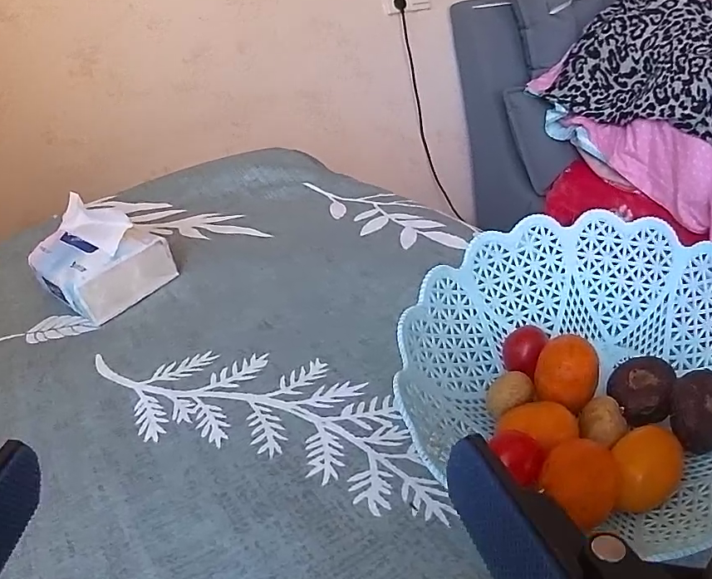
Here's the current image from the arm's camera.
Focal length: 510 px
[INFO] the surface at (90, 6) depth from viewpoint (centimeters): 92
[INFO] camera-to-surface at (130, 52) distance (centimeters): 102
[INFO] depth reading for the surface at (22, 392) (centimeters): 31
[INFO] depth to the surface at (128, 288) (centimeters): 39
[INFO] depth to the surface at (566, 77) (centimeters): 135
